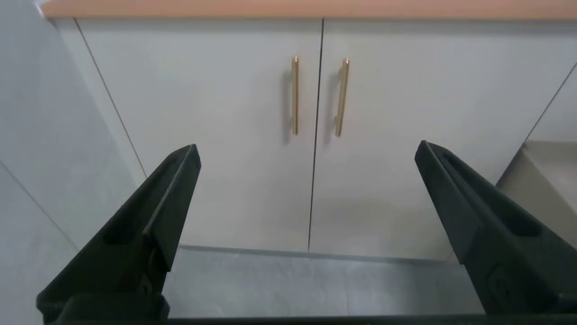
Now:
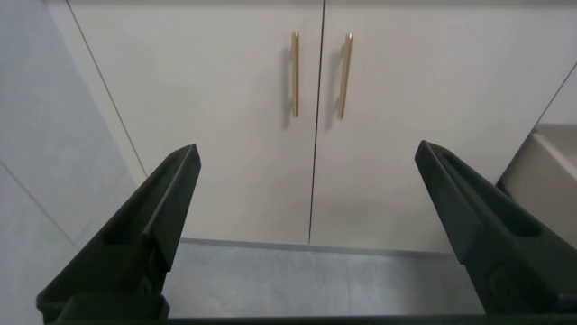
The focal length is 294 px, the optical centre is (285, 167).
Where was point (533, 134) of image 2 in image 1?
[523, 150]
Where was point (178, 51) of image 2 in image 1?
[182, 71]
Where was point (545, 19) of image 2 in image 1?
[532, 46]
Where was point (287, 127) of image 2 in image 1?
[287, 143]
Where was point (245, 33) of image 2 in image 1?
[247, 56]
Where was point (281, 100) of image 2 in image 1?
[282, 118]
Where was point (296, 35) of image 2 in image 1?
[295, 61]
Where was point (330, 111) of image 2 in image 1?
[328, 128]
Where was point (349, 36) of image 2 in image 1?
[346, 61]
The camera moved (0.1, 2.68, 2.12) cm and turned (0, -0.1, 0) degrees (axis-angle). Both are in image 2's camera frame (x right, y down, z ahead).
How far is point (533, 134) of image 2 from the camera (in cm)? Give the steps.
Match in image 1: (523, 150)
Lens distortion: too large to triangulate
Depth ~ 51.4 cm
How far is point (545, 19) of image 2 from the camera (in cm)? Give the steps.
Match in image 1: (532, 46)
Lens distortion: too large to triangulate
Depth ~ 38.6 cm
